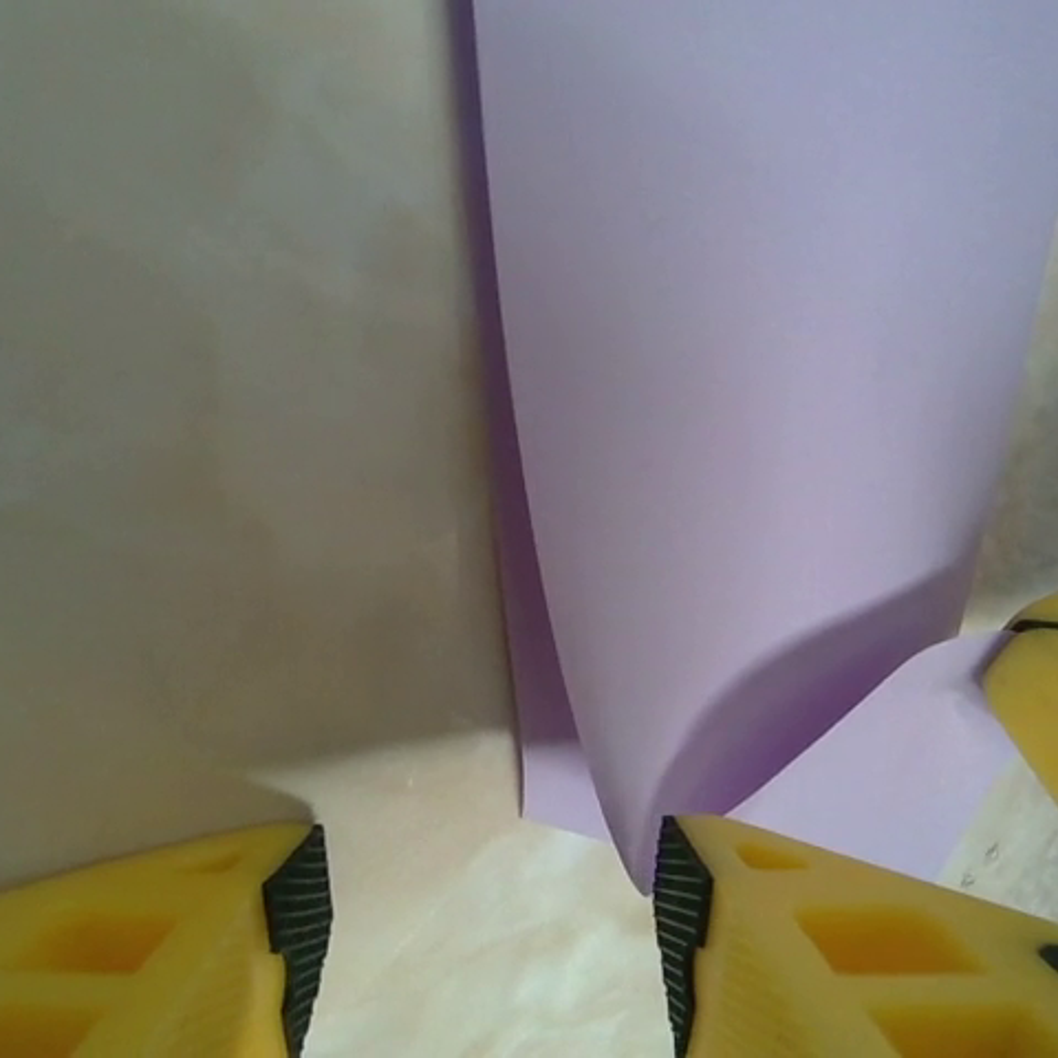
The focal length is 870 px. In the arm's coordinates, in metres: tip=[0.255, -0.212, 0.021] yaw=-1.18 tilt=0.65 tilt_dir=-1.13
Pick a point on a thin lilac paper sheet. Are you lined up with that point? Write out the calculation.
Thin lilac paper sheet: at (774, 214)
Where the gripper would land if lowered vertically: (445, 807)
Gap right in the picture ~ 0.043 m
Gap up in the picture ~ 0.062 m
Picture right, in the arm's axes = (cos(yaw), sin(yaw)) = (cos(-1.18), sin(-1.18)) = (0.381, -0.925)
Picture up, in the arm's axes = (-sin(yaw), cos(yaw)) = (0.925, 0.381)
Move = gap right * picture right + gap up * picture up = 0.043 * (0.381, -0.925) + 0.062 * (0.925, 0.381) = (0.074, -0.016) m
Target = tip + move = (0.255, -0.212) + (0.074, -0.016) = (0.329, -0.228) m
Length of the move = sqrt(0.074**2 + (-0.016)**2) = 0.076 m
Lined up (within 0.02 m)? 0.076 >= 0.02, so no
